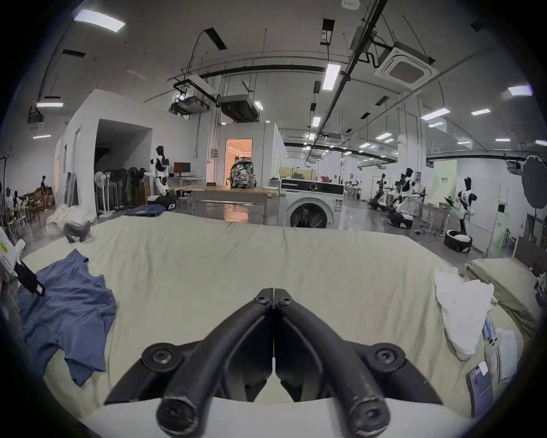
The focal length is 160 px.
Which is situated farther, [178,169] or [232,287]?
[178,169]

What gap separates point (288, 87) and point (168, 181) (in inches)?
249.87

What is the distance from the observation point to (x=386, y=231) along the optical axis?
319.8 centimetres

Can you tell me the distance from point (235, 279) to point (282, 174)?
736.8 cm

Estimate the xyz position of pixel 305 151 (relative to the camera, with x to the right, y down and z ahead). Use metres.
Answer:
(1.574, -3.270, 7.354)

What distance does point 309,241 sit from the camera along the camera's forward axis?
73.8 centimetres

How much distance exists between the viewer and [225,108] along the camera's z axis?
458.7 cm

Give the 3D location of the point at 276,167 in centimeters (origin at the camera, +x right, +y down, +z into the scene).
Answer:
(12.4, -232.4, 706.5)

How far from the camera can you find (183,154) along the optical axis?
5131mm

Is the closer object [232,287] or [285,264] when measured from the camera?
[232,287]

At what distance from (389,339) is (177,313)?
0.460 m

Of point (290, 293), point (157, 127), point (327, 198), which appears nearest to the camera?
point (290, 293)

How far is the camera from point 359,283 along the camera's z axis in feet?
1.387

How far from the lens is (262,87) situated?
5691 mm

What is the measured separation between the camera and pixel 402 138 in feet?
15.155

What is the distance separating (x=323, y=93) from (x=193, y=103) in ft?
18.295

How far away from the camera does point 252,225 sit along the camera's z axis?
93.1cm

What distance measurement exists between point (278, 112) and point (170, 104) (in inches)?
198.36

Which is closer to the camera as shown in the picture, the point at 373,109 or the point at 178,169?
the point at 178,169

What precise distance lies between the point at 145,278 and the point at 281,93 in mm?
8703

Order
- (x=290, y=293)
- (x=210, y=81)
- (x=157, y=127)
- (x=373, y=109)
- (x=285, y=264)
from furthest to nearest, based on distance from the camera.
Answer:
(x=373, y=109)
(x=210, y=81)
(x=157, y=127)
(x=285, y=264)
(x=290, y=293)

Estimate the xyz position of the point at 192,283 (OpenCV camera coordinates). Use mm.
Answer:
(-220, 175, 381)

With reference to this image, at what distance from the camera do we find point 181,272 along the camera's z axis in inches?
16.34
